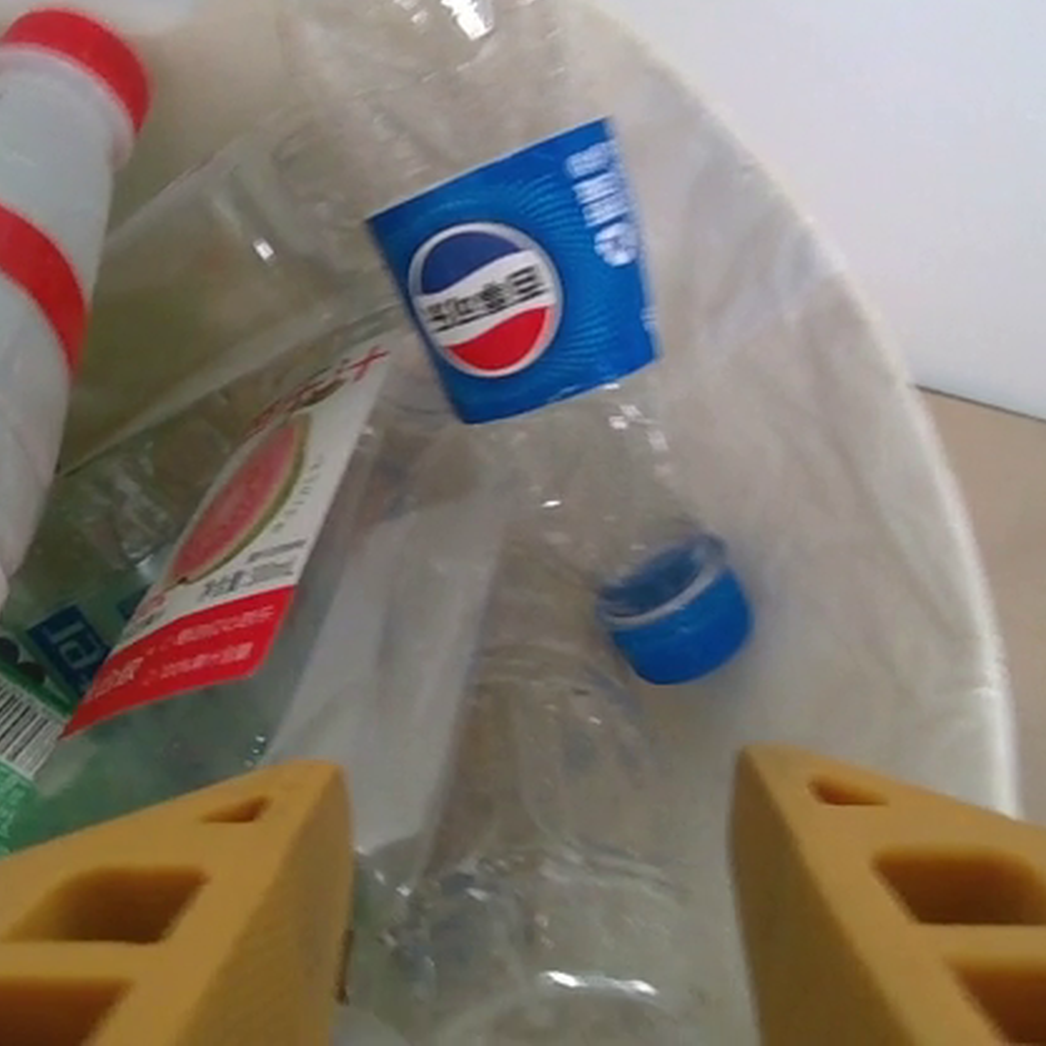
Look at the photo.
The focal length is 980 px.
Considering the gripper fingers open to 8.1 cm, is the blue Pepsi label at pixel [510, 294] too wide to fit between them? Nope.
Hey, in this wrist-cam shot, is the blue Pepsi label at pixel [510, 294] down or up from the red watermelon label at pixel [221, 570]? up
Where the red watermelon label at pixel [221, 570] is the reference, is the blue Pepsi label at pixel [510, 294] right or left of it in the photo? right
